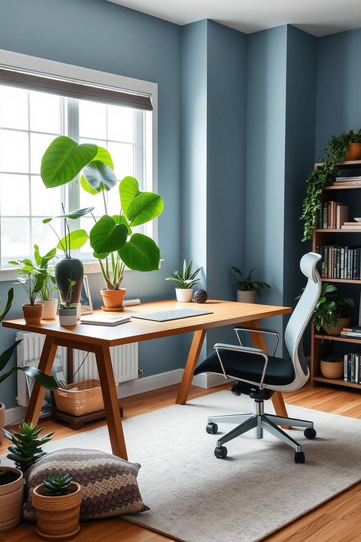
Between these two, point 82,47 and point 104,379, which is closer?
point 104,379

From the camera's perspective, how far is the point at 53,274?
3.85m

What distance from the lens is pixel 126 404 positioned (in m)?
4.12

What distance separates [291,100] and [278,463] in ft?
9.43

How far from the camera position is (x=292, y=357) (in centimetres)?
307

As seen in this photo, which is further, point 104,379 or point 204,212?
point 204,212

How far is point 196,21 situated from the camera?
14.8 ft

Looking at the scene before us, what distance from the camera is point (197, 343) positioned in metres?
4.09

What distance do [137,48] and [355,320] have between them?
270cm

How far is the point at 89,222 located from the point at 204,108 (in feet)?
4.08

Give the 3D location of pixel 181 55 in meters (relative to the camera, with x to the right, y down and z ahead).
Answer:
(0.00, -1.67, 4.65)

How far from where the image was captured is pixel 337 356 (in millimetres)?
4961

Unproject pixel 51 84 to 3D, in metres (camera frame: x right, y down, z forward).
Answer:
(-0.81, -1.16, 3.73)

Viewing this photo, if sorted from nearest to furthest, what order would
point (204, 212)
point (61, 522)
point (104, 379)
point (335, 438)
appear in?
point (61, 522), point (104, 379), point (335, 438), point (204, 212)

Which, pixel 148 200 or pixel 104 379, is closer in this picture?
pixel 104 379

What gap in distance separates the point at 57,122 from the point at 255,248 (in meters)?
1.90

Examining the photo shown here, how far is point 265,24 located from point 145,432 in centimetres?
318

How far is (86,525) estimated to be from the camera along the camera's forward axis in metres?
2.41

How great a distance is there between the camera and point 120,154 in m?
4.34

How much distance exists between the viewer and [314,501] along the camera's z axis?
259cm

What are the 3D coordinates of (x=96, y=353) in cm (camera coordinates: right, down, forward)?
(-40, 39, 283)

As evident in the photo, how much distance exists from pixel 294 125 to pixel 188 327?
2.35 metres

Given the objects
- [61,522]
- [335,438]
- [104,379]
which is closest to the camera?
[61,522]
